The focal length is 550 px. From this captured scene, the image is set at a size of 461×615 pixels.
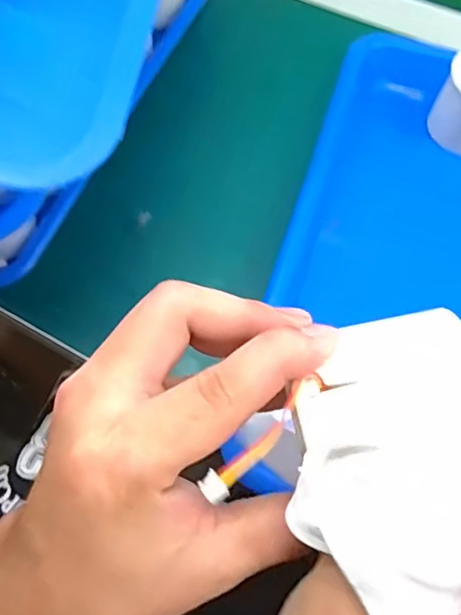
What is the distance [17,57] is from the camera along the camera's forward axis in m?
0.306

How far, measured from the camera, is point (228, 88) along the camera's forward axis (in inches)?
16.96

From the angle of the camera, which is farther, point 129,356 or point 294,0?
point 294,0

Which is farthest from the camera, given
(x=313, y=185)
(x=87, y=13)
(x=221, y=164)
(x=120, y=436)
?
(x=221, y=164)

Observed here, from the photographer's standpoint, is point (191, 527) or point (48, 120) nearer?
point (191, 527)

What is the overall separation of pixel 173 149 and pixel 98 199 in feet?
0.244

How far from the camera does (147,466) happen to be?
0.158 m

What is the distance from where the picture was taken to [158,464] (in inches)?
6.27

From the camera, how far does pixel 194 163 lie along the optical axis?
0.406m

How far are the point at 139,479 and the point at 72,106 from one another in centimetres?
26.2

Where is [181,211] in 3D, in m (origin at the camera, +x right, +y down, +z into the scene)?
(-0.037, -0.070, 0.397)

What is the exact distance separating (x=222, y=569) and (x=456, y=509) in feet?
0.242

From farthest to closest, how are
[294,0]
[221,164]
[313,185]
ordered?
[294,0] > [221,164] > [313,185]

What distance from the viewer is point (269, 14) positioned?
0.449 m

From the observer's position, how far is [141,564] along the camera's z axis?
169 mm

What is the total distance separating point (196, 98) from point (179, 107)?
1.9 centimetres

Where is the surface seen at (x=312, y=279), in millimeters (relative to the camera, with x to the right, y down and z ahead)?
(53, -19, 371)

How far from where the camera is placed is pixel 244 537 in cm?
18.6

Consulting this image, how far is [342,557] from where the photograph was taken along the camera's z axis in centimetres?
15.1

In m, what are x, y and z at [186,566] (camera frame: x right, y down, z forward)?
(-0.015, 0.080, 0.178)

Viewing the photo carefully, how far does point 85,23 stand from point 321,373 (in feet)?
0.891

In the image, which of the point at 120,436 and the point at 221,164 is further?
the point at 221,164

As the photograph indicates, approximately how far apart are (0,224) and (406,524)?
0.772 feet
